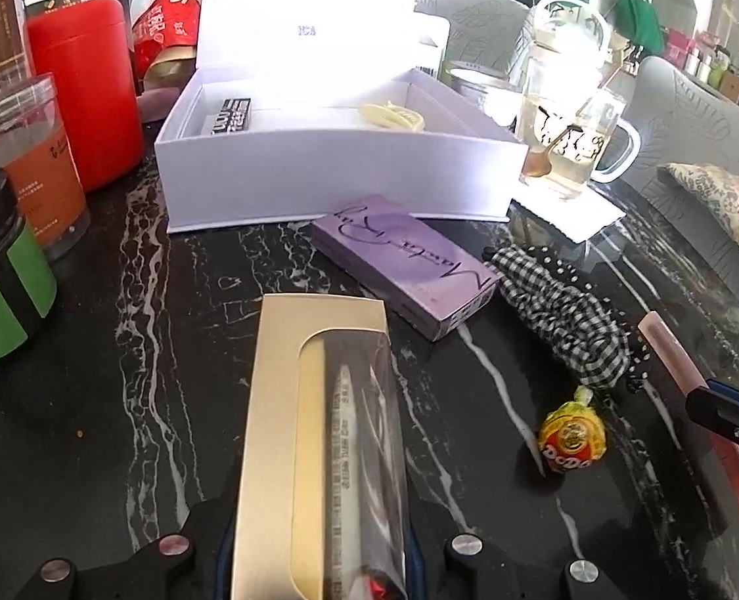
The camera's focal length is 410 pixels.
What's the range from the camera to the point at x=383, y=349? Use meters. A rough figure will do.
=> The point at x=383, y=349 sits 0.11 meters from the camera.
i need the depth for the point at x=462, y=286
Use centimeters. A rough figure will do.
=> The camera is separated from the point at x=462, y=286 by 19 centimeters.
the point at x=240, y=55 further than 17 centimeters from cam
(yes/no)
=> Yes.
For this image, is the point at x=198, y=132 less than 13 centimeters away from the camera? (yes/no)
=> No.
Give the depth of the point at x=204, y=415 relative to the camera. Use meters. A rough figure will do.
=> In this image, the depth of the point at x=204, y=415 is roughly 0.14 meters.
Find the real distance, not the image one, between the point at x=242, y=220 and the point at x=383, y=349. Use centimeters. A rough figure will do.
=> The distance from the point at x=242, y=220 to the point at x=383, y=349 is 15 centimeters.
